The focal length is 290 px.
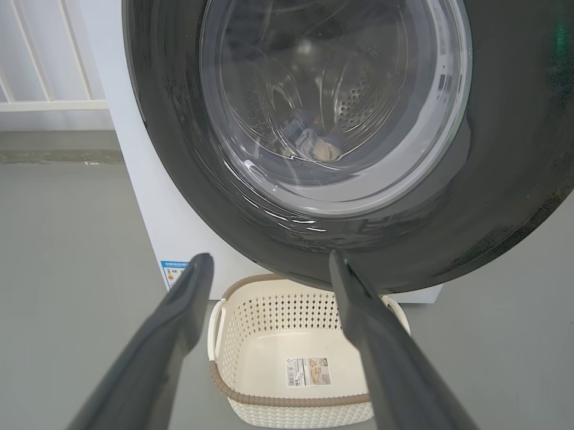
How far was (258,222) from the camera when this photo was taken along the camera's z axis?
0.455 m

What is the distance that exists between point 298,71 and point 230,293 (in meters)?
0.368

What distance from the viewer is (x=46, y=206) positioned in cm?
93.6

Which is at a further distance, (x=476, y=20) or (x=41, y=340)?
(x=41, y=340)

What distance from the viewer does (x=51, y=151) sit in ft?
3.655

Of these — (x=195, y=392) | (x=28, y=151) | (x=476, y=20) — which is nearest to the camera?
(x=476, y=20)

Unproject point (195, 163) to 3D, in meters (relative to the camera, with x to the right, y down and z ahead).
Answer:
(-0.133, -0.074, 0.412)

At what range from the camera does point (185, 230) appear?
1.680 ft

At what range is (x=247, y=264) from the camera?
55.8cm

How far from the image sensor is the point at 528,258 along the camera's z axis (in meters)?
0.780

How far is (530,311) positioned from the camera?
2.079 ft

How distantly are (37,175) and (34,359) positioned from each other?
0.917 metres

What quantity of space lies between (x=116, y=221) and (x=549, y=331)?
1.126 m

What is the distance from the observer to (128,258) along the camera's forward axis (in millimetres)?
750

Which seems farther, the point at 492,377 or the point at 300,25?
the point at 492,377

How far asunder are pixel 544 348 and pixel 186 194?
727mm

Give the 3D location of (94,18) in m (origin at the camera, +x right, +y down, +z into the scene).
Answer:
(-0.232, -0.238, 0.327)

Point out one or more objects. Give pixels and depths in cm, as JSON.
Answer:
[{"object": "basket", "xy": [287, 401], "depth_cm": 34.0}]
